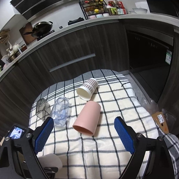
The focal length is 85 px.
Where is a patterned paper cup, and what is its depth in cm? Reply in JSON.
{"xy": [87, 88], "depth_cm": 34.6}
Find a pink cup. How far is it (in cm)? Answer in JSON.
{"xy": [87, 119], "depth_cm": 24.4}
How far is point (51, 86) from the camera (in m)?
0.571
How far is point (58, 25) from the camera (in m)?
0.978
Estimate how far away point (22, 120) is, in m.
0.787
